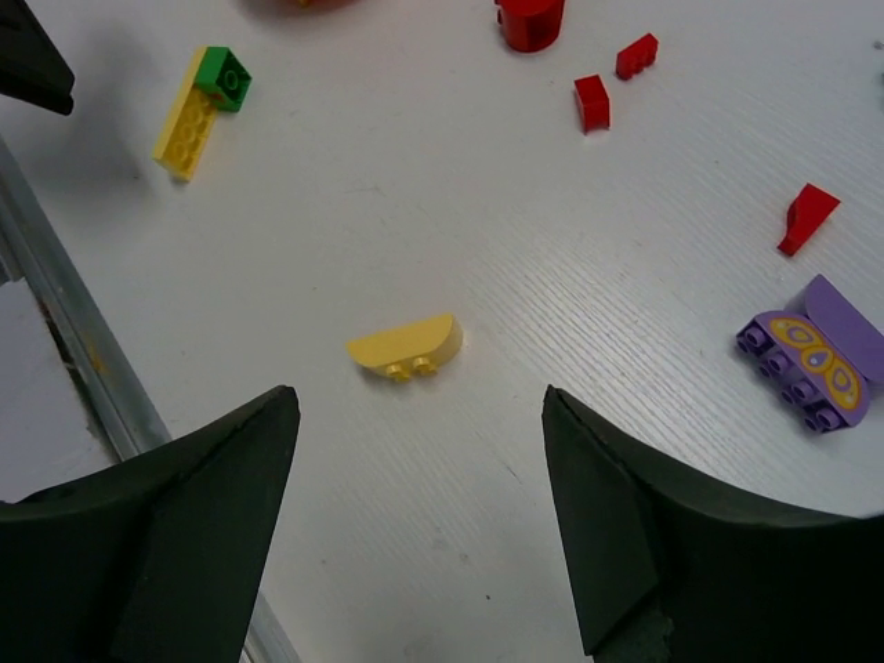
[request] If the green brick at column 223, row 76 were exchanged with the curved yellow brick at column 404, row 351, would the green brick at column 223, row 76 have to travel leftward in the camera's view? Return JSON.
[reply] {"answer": "no"}
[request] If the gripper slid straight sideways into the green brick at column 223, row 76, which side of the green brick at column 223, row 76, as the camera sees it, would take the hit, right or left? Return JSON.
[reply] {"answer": "right"}
